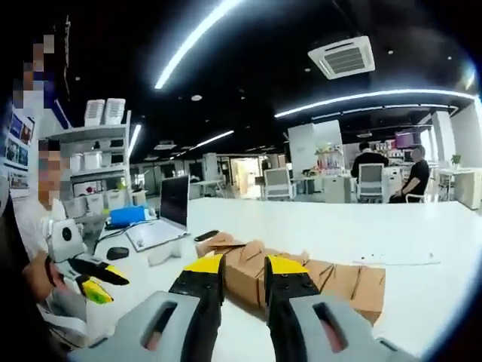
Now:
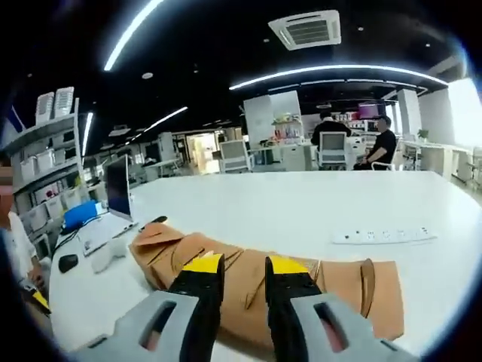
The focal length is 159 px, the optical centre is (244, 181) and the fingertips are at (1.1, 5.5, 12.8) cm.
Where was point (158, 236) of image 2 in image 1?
[224, 242]
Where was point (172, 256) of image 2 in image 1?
[241, 256]
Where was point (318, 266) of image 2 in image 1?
[331, 269]
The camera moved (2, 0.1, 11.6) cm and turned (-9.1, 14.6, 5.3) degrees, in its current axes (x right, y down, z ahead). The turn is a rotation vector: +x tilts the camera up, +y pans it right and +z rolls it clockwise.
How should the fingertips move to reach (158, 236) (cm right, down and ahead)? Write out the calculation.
Same point in image 1: (224, 242)
Lens distortion: too large to triangulate
Depth: about 22.6 cm
Right of the camera: about -14.3 cm
Down from the camera: about 9.1 cm
Offset = (right, down, depth) - fingertips = (-14.3, 9.1, 22.6) - (1.1, 5.5, 12.8) = (-15.4, 3.6, 9.8) cm
Would closing now pinch that exact spot? no
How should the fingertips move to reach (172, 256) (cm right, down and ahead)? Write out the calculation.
Same point in image 1: (241, 256)
Lens distortion: too large to triangulate
Depth: about 16.1 cm
Right of the camera: about -8.6 cm
Down from the camera: about 8.8 cm
Offset = (right, down, depth) - fingertips = (-8.6, 8.8, 16.1) - (1.1, 5.5, 12.8) = (-9.7, 3.3, 3.3) cm
Would closing now pinch that exact spot? no
